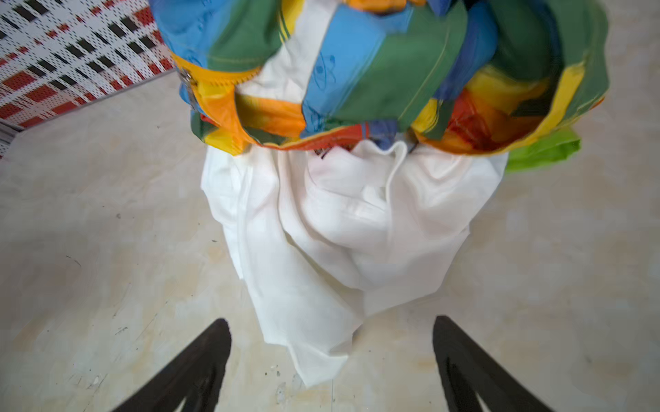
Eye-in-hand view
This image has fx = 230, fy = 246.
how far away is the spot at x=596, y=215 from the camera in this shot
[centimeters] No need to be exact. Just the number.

17

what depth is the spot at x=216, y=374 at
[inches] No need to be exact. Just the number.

3

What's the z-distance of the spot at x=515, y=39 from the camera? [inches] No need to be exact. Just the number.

5

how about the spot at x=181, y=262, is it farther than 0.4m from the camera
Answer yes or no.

No

